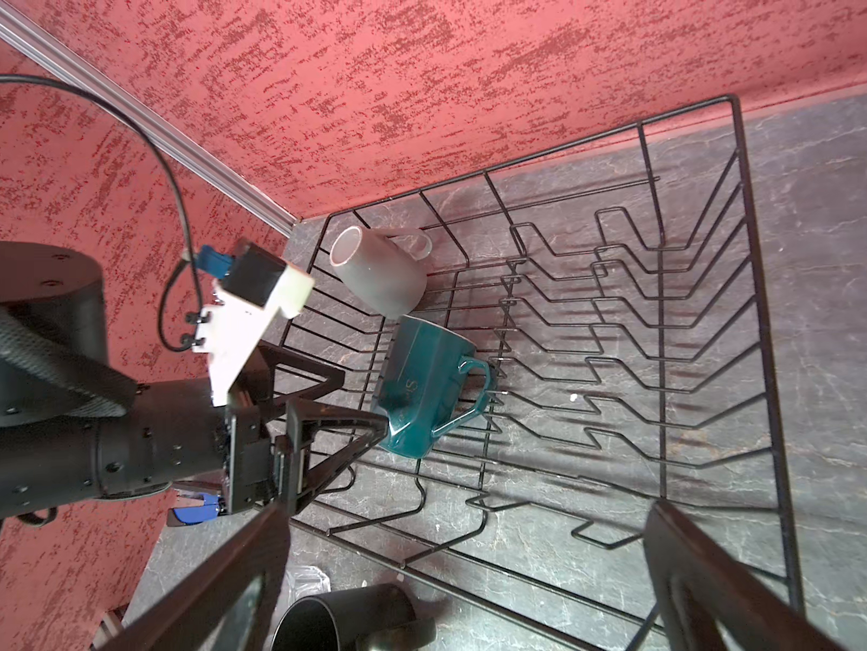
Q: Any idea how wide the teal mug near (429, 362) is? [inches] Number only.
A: 4.2
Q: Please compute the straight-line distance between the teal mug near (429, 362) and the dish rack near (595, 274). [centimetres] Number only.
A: 19.0
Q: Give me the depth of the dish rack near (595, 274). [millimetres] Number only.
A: 376
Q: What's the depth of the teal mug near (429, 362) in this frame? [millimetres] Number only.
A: 334
